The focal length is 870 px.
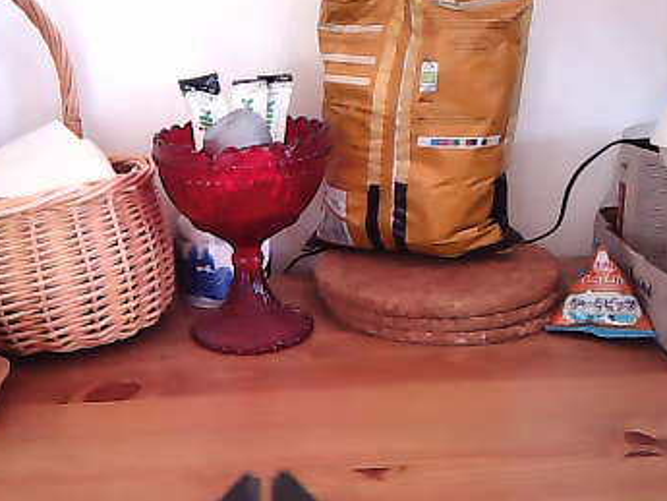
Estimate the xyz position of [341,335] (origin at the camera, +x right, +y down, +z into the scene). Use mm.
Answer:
(6, 61, 628)

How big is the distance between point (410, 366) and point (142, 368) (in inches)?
7.11

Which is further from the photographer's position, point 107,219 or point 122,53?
point 122,53

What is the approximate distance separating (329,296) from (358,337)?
4.7 cm

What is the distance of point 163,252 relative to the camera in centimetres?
62.8

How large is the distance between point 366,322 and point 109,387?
0.188m

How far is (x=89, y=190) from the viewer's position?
1.841ft

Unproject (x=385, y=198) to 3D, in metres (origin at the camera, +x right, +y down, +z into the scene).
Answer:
(0.038, -0.039, 0.666)

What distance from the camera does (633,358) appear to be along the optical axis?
585mm

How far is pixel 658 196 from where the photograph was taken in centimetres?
61.0

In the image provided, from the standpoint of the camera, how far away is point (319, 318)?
661 millimetres

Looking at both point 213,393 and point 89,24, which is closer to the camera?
point 213,393

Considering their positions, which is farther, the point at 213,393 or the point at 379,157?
the point at 379,157

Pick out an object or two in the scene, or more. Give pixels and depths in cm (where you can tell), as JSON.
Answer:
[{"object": "red glass goblet", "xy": [246, 223]}, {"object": "yellow bag", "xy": [418, 88], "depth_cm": 63.2}, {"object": "wicker basket", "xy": [22, 252], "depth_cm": 54.5}]

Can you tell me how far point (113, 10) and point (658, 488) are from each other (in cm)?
50.7

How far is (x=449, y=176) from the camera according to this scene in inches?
25.53

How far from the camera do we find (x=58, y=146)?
0.622 meters

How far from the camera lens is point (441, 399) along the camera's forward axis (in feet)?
1.760
